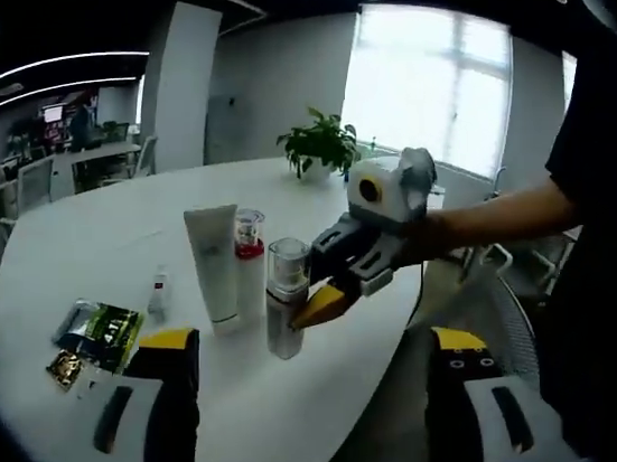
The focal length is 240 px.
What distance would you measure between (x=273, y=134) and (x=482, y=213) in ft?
9.699

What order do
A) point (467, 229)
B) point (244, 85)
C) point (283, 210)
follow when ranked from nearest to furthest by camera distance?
point (467, 229)
point (283, 210)
point (244, 85)

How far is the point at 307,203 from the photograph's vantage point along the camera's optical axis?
0.849 metres

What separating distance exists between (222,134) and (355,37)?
7.863 feet

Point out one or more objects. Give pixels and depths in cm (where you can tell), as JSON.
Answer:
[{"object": "white tube", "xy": [212, 269], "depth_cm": 24.7}, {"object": "small tube", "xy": [158, 288], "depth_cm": 31.4}, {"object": "red-collared pump bottle", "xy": [248, 250], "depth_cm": 27.6}, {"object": "round white table", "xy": [85, 236]}, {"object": "potted plant", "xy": [321, 144], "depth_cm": 98.1}]

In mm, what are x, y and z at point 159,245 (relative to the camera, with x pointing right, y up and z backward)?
(-338, -35, -461)

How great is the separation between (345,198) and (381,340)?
706mm

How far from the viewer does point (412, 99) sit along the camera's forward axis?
1934mm

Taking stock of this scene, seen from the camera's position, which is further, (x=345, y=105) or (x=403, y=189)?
(x=345, y=105)

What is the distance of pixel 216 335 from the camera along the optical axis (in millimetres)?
296

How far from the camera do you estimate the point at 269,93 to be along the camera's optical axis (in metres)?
2.696

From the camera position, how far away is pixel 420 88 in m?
1.849

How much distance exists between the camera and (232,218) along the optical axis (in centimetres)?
24.8

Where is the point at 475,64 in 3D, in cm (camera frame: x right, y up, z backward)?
(161.5, 160.8, -142.1)

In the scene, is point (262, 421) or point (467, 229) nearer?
point (262, 421)

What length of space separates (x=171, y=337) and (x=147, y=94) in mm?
3362

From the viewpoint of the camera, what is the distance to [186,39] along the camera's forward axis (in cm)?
185.5

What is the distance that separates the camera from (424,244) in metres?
0.241
